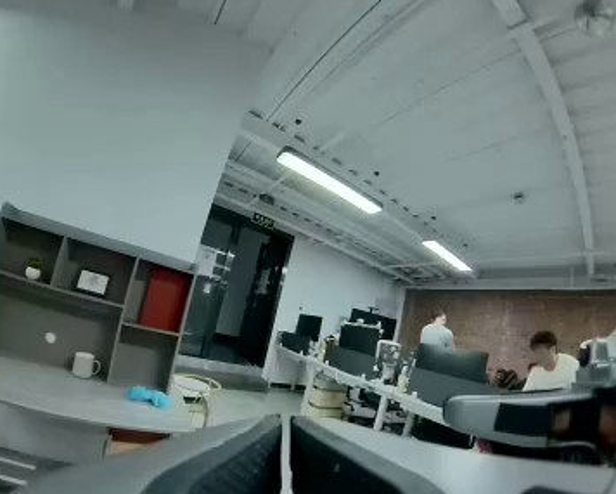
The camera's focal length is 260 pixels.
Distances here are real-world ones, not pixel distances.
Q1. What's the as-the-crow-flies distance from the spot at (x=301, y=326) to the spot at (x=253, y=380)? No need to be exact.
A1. 1.2 m

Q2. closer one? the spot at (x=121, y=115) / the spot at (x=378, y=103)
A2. The spot at (x=121, y=115)

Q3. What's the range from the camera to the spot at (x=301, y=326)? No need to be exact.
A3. 3.9 m

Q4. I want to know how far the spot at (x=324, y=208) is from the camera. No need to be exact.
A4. 3.6 m

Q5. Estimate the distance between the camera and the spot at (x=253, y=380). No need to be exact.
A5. 3.7 m

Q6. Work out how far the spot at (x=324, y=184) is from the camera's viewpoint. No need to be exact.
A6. 2.4 m

